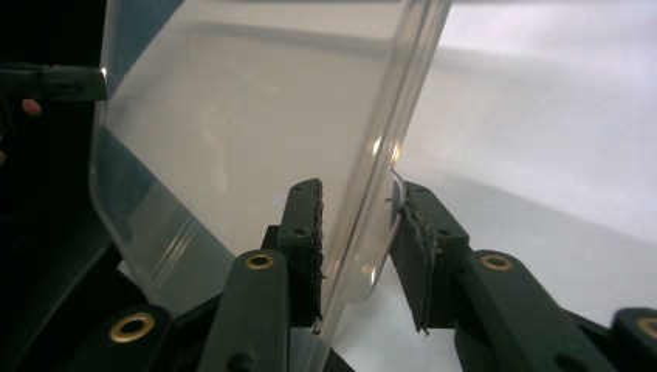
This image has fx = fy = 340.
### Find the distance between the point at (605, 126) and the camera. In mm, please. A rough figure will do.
Around 104 millimetres.

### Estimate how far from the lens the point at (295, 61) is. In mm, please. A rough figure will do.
Close to 201 millimetres.

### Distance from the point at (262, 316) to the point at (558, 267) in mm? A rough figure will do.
Roughly 86 millimetres.

